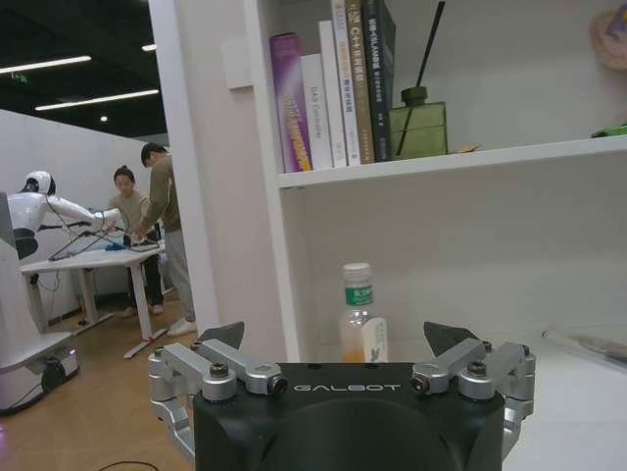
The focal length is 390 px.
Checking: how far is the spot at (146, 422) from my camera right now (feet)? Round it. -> Measured from the camera, the spot at (146, 422) is 6 ft away.
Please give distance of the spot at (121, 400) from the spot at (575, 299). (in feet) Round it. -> Going straight from the spot at (121, 400) to the spot at (575, 299) covers 8 ft.
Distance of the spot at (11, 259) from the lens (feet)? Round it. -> The picture puts the spot at (11, 259) at a depth of 7 ft.
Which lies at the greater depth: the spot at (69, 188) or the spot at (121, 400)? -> Of the spot at (69, 188) and the spot at (121, 400), the one with the larger depth is the spot at (69, 188).
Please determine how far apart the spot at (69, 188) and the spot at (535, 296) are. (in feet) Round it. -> The distance from the spot at (69, 188) to the spot at (535, 296) is 16 ft.
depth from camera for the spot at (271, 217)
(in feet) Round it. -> The spot at (271, 217) has a depth from the camera of 2 ft.
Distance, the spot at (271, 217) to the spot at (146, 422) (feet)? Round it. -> A string stretched from the spot at (271, 217) to the spot at (146, 422) would measure 6 ft.
